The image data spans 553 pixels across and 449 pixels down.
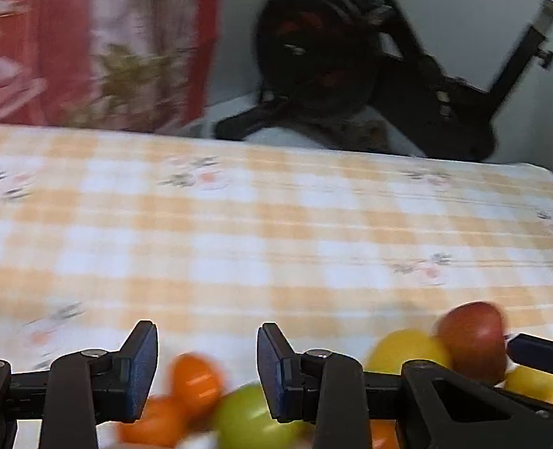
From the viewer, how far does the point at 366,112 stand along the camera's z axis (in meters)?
1.56

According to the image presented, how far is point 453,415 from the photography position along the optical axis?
8.6cm

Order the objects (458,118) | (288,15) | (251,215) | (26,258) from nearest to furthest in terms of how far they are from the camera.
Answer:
1. (26,258)
2. (251,215)
3. (458,118)
4. (288,15)

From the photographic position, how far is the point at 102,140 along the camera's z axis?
1.547 ft

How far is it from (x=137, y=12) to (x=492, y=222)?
0.69 meters

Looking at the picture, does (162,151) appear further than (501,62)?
No

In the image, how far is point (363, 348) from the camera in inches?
12.81

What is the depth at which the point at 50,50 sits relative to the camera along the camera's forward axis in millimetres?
636

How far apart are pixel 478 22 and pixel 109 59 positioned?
1136 mm

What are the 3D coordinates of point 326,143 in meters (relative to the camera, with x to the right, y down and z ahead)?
(0.174, -0.275, 1.574)

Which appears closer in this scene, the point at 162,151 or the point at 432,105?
the point at 162,151

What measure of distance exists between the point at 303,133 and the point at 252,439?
142.8 centimetres

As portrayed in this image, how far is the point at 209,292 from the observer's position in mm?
338

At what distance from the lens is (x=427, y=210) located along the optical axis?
1.574ft

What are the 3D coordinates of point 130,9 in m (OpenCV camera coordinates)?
(-0.252, -0.392, 0.751)

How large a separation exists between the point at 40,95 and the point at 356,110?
38.92 inches

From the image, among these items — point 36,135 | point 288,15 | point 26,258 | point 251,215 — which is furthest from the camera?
point 288,15

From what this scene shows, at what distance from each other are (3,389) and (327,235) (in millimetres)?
353

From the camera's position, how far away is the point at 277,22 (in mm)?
1419

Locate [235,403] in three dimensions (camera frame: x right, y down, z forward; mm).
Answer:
(-19, 93, 229)

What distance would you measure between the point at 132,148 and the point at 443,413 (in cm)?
44.5

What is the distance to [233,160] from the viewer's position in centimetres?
48.5
